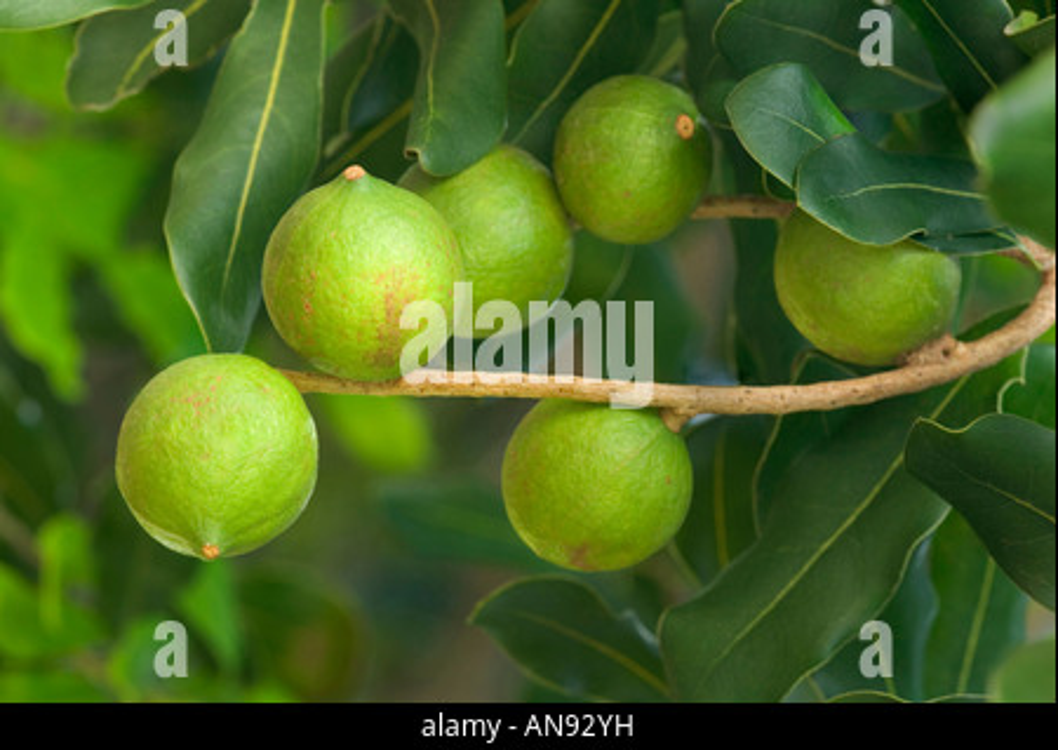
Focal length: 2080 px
Prompt: What is the depth value of the green leaf located at column 817, row 556? A rough figure will do.
Response: 37 cm

Prompt: what is distance of the green macadamia nut located at column 358, row 276 to the camera
A rough figure will do.
Response: 32 cm

Prompt: What is the depth value of the spot at pixel column 400, row 262? A rough figure will do.
Response: 32 cm

Prompt: Compared with the spot at pixel column 24, row 316, is the spot at pixel column 266, row 464 closer to the camera? (Y/N)
Response: Y

Prompt: how far is the green macadamia nut located at column 358, row 276 from the spot at pixel column 266, row 464 in real life
A rough figure will do.
Response: 3 cm

Prompt: Estimate how far from the lens the spot at pixel column 845, row 83 is. A rough figure will do.
Response: 37 cm

